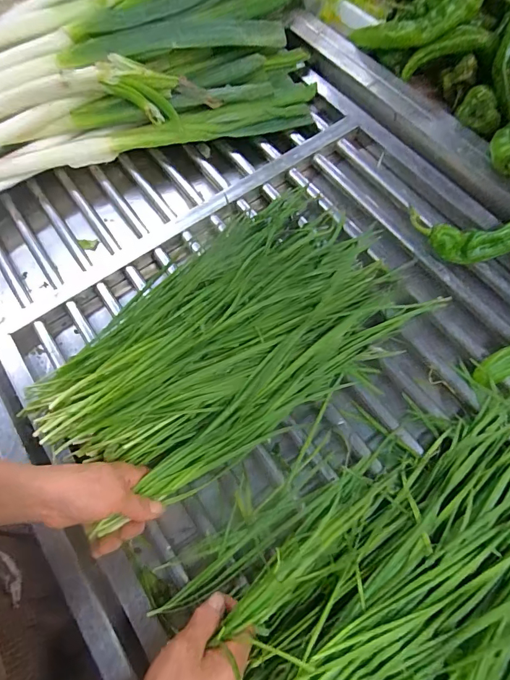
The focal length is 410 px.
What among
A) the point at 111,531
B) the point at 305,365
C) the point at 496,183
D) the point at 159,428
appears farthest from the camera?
the point at 496,183

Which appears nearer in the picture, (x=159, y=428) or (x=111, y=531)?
(x=111, y=531)

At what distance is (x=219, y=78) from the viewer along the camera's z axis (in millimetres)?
655

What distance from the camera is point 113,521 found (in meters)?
0.39

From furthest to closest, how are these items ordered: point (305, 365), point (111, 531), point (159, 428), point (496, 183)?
point (496, 183), point (305, 365), point (159, 428), point (111, 531)

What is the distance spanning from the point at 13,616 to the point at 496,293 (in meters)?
0.67

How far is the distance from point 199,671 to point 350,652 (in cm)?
12.3

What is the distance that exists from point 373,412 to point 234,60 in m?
0.57

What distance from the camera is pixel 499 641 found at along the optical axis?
1.119 feet

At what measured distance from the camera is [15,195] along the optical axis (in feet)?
2.08

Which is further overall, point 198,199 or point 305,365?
point 198,199

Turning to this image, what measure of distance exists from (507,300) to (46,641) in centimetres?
69.6

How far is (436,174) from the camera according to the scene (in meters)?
0.62

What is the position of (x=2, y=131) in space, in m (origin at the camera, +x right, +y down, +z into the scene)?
(-0.363, -0.298, 0.586)

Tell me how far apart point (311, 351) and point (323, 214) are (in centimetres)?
22.5

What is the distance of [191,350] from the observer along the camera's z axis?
44.1 cm

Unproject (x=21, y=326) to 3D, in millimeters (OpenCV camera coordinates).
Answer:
(-315, -18, 539)

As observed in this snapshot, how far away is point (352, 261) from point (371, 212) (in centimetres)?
8.5

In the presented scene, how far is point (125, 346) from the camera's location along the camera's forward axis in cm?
44.9

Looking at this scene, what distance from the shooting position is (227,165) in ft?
2.22

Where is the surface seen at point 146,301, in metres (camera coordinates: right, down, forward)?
(-0.134, -0.046, 0.502)

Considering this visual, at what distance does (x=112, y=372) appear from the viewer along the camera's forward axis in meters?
0.43

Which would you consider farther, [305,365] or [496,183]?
[496,183]
